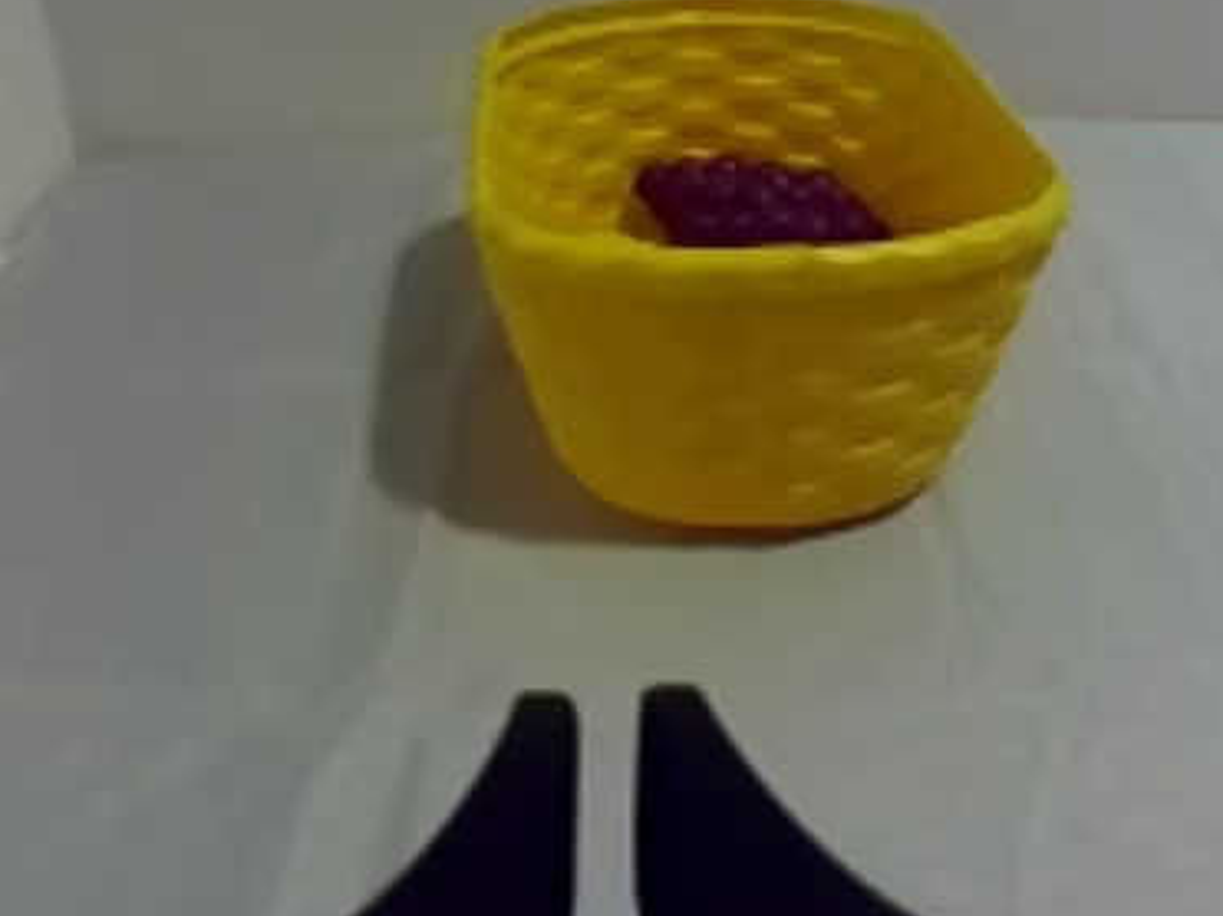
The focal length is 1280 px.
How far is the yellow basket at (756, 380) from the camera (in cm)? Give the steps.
Real size ≈ 16.3 cm
Edges: (486, 261), (1040, 261)
Size in pixels = 1040 - 486 = 554 px
Depth = focal length * real size / size in pixels = 1280 * 16.3 / 554 = 37.7 cm
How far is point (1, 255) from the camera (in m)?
0.632
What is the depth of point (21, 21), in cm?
64.7
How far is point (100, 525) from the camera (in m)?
0.456
